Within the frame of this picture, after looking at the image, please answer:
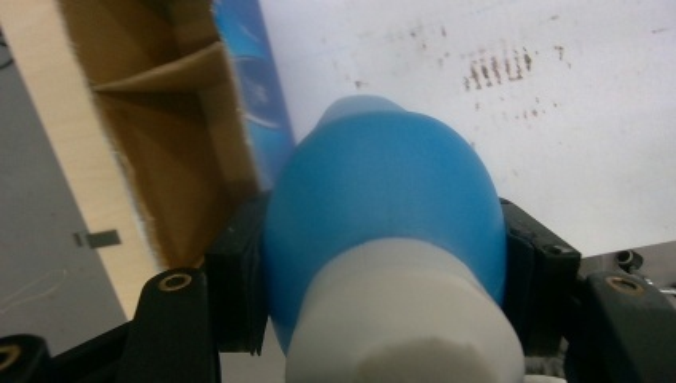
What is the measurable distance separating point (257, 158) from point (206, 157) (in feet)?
0.545

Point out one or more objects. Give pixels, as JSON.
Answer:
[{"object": "white cap", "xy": [402, 318]}]

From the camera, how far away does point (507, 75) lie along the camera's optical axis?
0.369 metres

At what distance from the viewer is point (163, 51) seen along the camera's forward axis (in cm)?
33.8

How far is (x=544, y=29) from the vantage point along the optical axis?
357 millimetres

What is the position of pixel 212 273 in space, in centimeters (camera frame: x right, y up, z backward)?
(-2.6, -1.7, -7.2)

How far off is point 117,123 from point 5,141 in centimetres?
120.5

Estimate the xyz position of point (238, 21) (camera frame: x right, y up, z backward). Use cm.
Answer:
(-7.7, 13.2, -26.6)

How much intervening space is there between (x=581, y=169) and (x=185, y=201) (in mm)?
422

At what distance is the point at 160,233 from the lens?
270 millimetres

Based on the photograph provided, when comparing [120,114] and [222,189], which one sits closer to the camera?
[120,114]

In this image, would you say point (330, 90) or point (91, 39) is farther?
point (330, 90)

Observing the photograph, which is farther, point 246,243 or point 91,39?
point 91,39

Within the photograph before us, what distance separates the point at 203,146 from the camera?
37.5cm

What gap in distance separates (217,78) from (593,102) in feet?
1.303

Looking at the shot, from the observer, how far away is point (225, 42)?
0.724 ft

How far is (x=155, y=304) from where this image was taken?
0.202ft

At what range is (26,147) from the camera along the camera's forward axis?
1.070 metres
